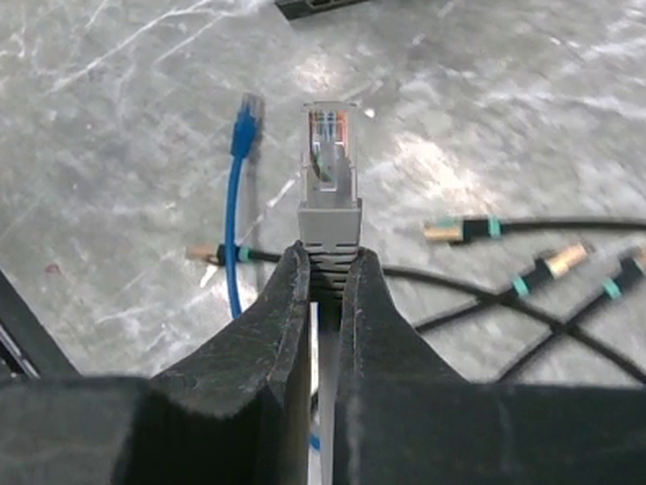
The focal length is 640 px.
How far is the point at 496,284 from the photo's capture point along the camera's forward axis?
0.364 meters

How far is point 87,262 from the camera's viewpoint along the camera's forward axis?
448 mm

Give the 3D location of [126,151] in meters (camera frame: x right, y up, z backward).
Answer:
(-0.137, 0.064, -0.452)

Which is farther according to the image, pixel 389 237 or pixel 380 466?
pixel 389 237

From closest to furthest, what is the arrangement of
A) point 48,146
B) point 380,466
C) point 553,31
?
point 380,466
point 553,31
point 48,146

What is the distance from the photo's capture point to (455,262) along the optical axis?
372mm

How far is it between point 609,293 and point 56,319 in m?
0.352

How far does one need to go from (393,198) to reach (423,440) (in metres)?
0.360

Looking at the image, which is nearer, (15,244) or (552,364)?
(552,364)

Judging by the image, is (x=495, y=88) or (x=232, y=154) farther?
(x=232, y=154)

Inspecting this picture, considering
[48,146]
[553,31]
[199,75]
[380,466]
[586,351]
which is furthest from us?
[48,146]

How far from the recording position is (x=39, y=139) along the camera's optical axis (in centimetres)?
47.6

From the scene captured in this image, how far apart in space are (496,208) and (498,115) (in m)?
0.057

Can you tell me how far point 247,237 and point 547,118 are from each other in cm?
19.9

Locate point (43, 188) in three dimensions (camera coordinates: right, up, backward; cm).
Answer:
(-20.1, 3.9, -46.8)

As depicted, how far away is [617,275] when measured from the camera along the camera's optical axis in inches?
13.35

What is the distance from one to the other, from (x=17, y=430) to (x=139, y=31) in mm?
475

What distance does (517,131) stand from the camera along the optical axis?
0.371 metres

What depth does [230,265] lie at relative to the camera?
1.295 ft

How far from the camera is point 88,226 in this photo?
452 millimetres

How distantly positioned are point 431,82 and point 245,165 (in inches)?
5.19

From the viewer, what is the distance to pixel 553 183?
36.1 cm

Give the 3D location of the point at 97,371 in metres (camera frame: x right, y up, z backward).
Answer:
(-0.147, -0.083, -0.434)
